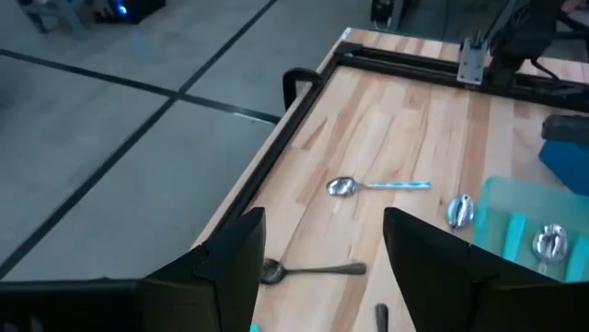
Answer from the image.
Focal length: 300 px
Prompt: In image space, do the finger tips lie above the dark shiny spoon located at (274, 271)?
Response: yes

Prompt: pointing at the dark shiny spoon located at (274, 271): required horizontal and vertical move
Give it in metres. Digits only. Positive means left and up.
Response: (+0.044, -0.227)

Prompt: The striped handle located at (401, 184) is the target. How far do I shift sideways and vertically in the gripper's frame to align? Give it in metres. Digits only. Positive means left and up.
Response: (-0.169, -0.146)

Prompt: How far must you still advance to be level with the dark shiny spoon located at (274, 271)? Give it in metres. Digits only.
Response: 0.254

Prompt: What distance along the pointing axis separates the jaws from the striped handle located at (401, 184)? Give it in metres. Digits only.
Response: 0.380

